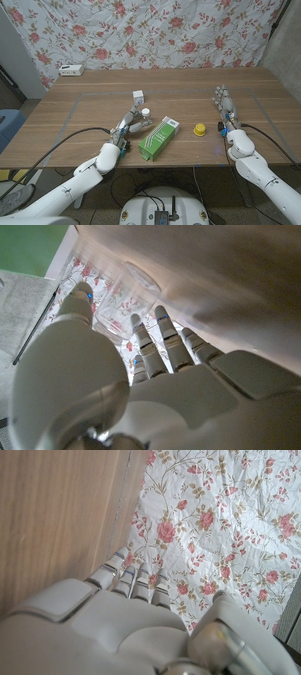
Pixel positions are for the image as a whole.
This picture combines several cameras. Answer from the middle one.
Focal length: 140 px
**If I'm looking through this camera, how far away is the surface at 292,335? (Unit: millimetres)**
Looks like 71 mm.

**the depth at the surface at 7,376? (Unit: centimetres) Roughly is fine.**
The camera is 95 cm from the surface at 7,376.

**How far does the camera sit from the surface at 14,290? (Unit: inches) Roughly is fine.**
The camera is 28 in from the surface at 14,290.

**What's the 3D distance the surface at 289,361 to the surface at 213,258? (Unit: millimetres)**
Best guess: 85 mm.

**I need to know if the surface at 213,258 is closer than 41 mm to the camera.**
No

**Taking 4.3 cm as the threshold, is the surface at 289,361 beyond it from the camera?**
Yes

